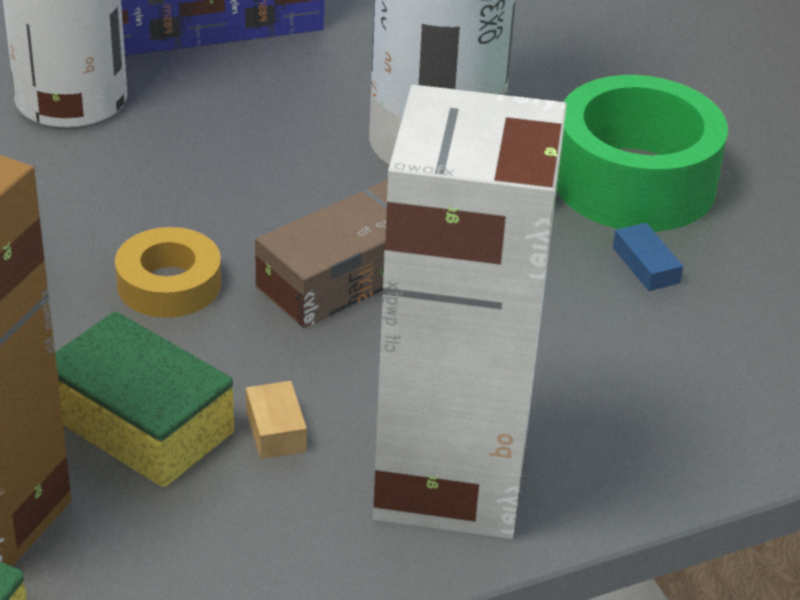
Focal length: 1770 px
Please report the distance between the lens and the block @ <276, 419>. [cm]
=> 93.0 centimetres.
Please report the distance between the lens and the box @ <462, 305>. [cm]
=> 80.2 centimetres.
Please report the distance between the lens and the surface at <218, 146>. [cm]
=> 114.9 centimetres.
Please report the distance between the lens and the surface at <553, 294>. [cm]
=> 104.6 centimetres.
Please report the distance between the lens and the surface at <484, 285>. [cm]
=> 79.2 centimetres.
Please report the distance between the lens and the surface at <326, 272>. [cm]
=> 99.8 centimetres.
